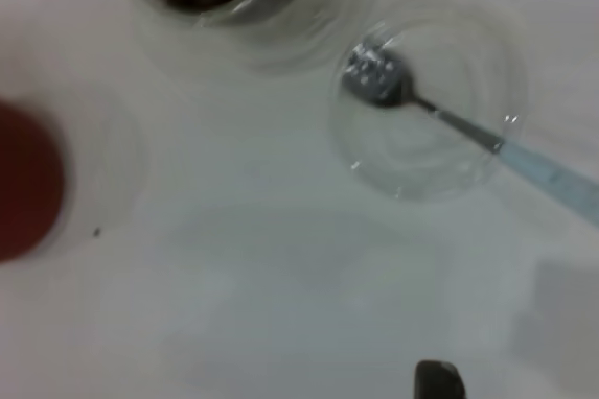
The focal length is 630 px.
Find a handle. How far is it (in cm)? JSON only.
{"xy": [596, 202], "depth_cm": 27.6}
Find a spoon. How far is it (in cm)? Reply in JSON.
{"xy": [377, 75], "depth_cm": 30.9}
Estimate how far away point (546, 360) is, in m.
0.28
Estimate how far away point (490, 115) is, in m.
0.29
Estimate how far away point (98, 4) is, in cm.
36.5
